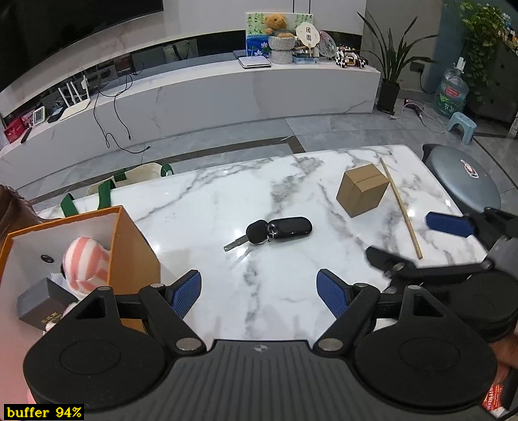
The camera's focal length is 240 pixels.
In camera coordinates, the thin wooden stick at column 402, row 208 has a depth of 14 inches.
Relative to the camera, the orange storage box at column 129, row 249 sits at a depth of 8 inches.
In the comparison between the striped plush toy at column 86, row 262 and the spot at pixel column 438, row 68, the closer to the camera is the striped plush toy at column 86, row 262.
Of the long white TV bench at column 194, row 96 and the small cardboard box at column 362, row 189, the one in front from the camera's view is the small cardboard box.
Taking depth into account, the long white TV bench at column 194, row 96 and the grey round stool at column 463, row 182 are 45 inches apart.
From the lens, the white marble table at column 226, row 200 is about 14 inches away.
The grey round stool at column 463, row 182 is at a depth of 16 inches.
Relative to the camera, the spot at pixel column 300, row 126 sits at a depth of 48 inches.
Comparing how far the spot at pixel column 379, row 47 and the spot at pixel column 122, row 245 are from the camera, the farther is the spot at pixel column 379, row 47.
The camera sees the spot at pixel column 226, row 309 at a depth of 10 inches.
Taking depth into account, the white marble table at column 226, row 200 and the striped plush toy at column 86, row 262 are 9 inches apart.
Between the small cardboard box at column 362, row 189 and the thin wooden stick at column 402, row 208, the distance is 4 inches.
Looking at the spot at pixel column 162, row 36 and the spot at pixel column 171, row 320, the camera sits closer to the spot at pixel column 171, row 320.
